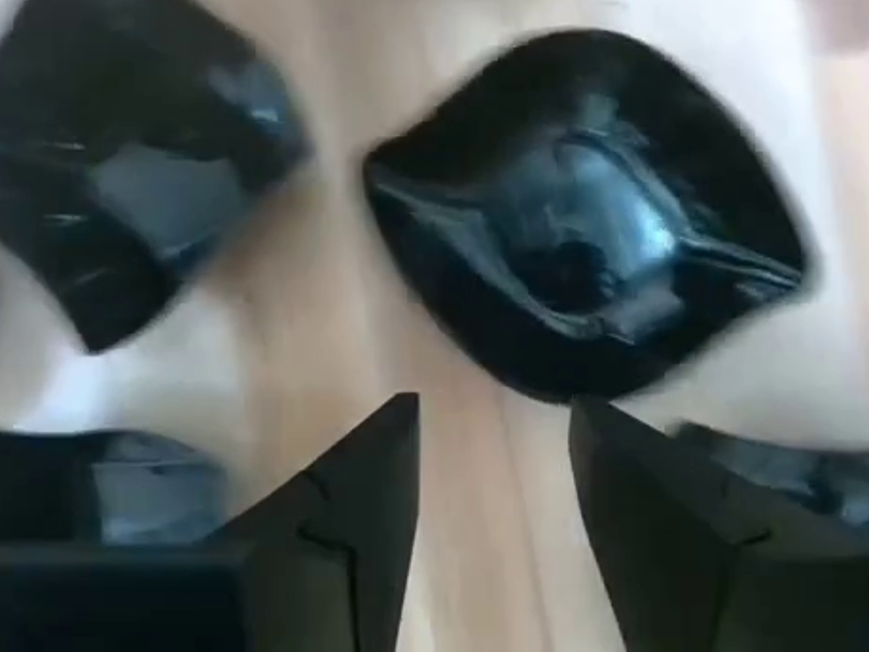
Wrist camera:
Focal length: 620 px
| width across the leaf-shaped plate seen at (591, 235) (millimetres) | 85 |
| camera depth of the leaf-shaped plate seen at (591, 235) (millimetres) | 148 |
